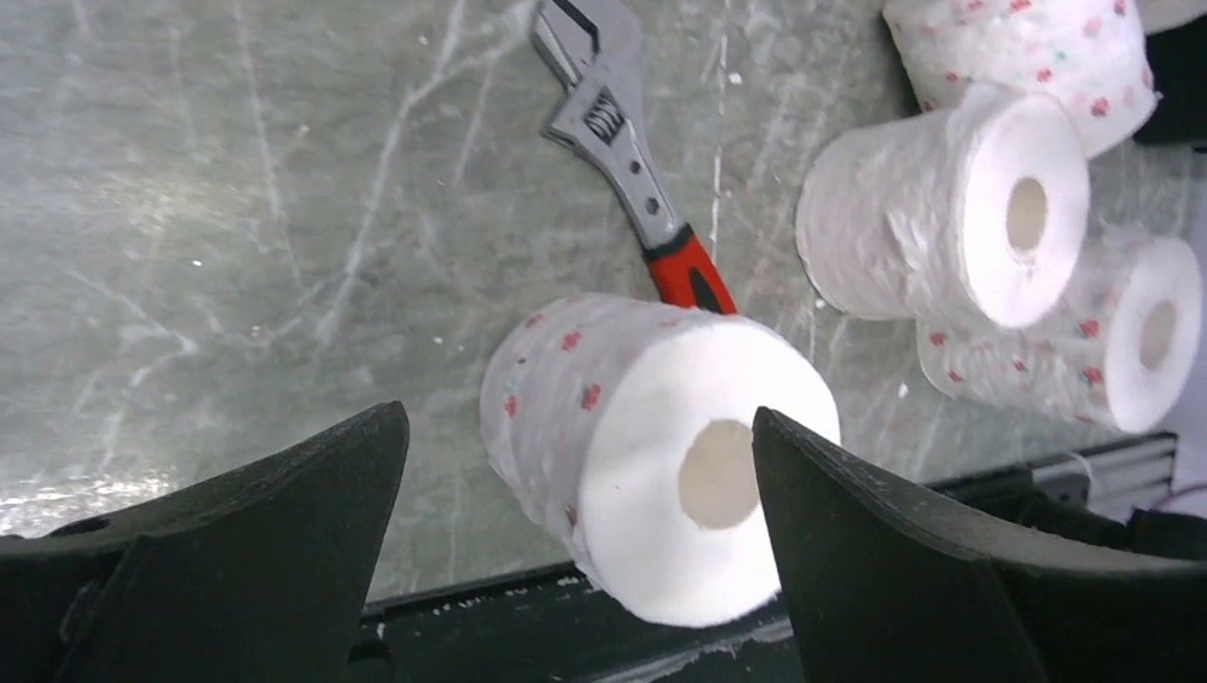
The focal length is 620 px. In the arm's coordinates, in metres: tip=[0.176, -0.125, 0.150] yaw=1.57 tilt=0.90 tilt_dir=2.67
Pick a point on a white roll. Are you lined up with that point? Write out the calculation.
White roll: pixel (631, 383)
Going straight down, the gripper lands at: (429, 352)
Offset right in the image ≈ 0.032 m
Offset up in the image ≈ 0.001 m
Image right, in the arm's axes = (cos(yaw), sin(yaw)) = (cos(1.57), sin(1.57)) = (0.001, 1.000)
Image up, in the arm's axes = (-sin(yaw), cos(yaw)) = (-1.000, 0.001)
Move = offset right × image right + offset up × image up = 0.032 × (0.001, 1.000) + 0.001 × (-1.000, 0.001) = (-0.001, 0.032) m
Goal = tip + move = (0.176, -0.125) + (-0.001, 0.032) = (0.175, -0.093) m
Length of the move = √((-0.001)² + 0.032²) = 0.032 m
Lined up (within 0.02 m)? 0.032 ≥ 0.02, so no
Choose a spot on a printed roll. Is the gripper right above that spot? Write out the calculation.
Printed roll: pixel (1058, 49)
Going straight down, the gripper lands at: (429, 352)
Offset right in the image ≈ 0.292 m
Offset up in the image ≈ 0.150 m
Image right, in the arm's axes = (cos(yaw), sin(yaw)) = (cos(1.57), sin(1.57)) = (0.001, 1.000)
Image up, in the arm's axes = (-sin(yaw), cos(yaw)) = (-1.000, 0.001)
Move = offset right × image right + offset up × image up = 0.292 × (0.001, 1.000) + 0.150 × (-1.000, 0.001) = (-0.150, 0.292) m
Goal = tip + move = (0.176, -0.125) + (-0.150, 0.292) = (0.026, 0.167) m
Length of the move = √((-0.150)² + 0.292²) = 0.328 m
Lined up (within 0.02 m)? 0.328 ≥ 0.02, so no
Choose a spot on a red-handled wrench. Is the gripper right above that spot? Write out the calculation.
Red-handled wrench: pixel (584, 29)
Going straight down, the gripper lands at: (429, 352)
Offset right in the image ≈ 0.065 m
Offset up in the image ≈ 0.142 m
Image right, in the arm's axes = (cos(yaw), sin(yaw)) = (cos(1.57), sin(1.57)) = (0.001, 1.000)
Image up, in the arm's axes = (-sin(yaw), cos(yaw)) = (-1.000, 0.001)
Move = offset right × image right + offset up × image up = 0.065 × (0.001, 1.000) + 0.142 × (-1.000, 0.001) = (-0.142, 0.065) m
Goal = tip + move = (0.176, -0.125) + (-0.142, 0.065) = (0.034, -0.060) m
Length of the move = √((-0.142)² + 0.065²) = 0.156 m
Lined up (within 0.02 m)? 0.156 ≥ 0.02, so no
